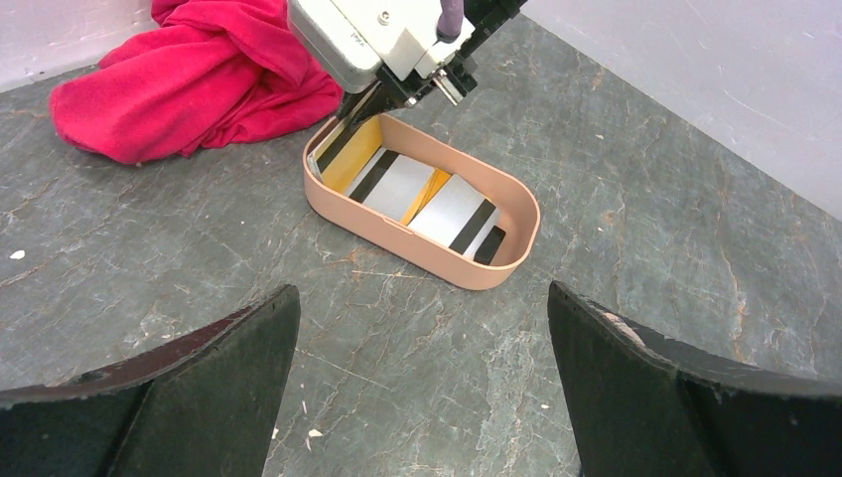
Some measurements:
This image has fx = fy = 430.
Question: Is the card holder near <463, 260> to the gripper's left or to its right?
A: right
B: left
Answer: A

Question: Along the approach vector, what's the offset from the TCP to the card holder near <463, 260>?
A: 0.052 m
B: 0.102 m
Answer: B

